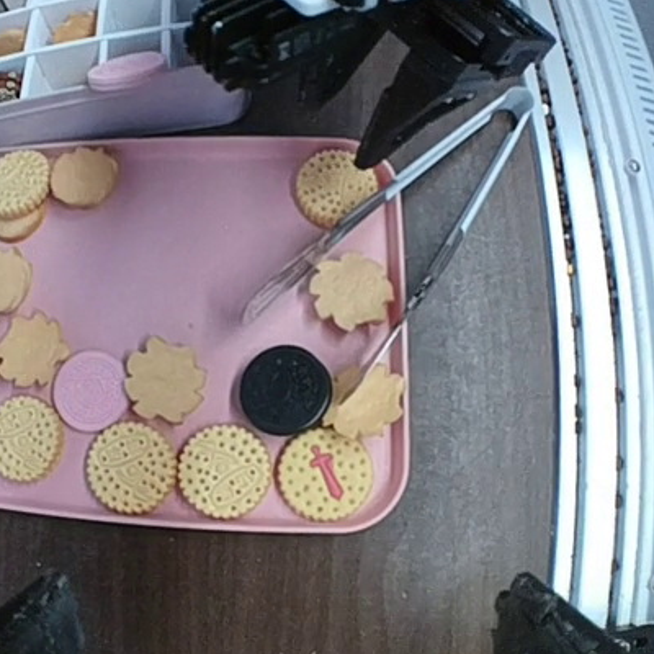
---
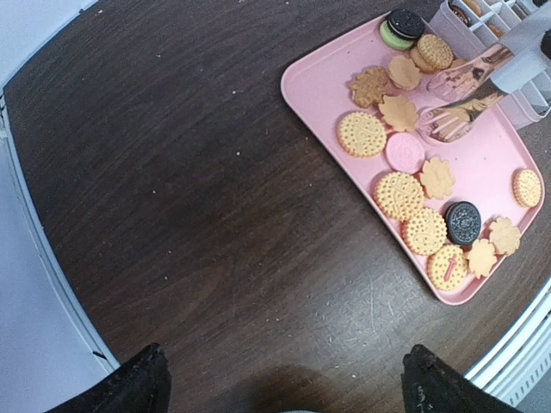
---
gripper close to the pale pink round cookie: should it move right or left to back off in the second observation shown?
left
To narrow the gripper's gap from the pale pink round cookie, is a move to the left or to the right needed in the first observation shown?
left
